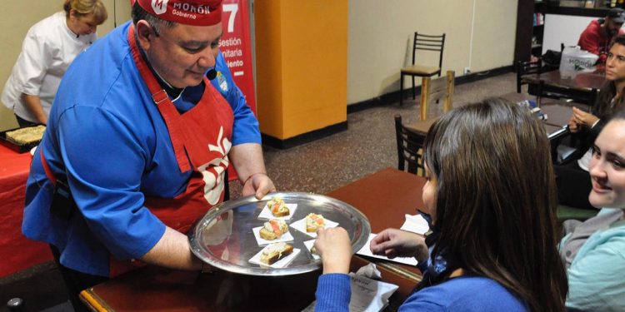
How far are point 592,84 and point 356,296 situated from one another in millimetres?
3742

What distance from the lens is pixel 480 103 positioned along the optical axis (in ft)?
3.32

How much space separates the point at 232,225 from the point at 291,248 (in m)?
0.24

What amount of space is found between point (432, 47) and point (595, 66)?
2536mm

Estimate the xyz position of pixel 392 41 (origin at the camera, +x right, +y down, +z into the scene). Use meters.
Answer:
(1.02, -1.45, 6.60)

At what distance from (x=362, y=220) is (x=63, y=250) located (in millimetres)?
838

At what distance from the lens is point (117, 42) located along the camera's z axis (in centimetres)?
140

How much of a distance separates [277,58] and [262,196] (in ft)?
10.6

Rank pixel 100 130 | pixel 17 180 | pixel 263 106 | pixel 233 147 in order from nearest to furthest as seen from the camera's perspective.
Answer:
pixel 100 130, pixel 233 147, pixel 17 180, pixel 263 106

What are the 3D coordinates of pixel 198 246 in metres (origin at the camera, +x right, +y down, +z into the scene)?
(-0.29, 0.23, 1.35)

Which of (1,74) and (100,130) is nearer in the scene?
(100,130)

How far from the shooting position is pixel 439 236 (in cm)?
102

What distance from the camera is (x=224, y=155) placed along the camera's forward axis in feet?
5.33

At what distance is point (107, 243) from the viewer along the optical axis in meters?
1.28

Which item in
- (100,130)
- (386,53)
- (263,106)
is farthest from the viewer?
(386,53)

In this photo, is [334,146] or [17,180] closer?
[17,180]

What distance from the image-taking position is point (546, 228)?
3.17ft

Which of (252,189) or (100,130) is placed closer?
(100,130)

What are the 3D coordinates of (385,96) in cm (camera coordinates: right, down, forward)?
(93, -76, 669)

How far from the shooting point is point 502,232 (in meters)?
0.94

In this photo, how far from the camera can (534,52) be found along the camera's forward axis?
29.4ft

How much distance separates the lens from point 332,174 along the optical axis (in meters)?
4.42

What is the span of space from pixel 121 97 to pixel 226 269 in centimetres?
49
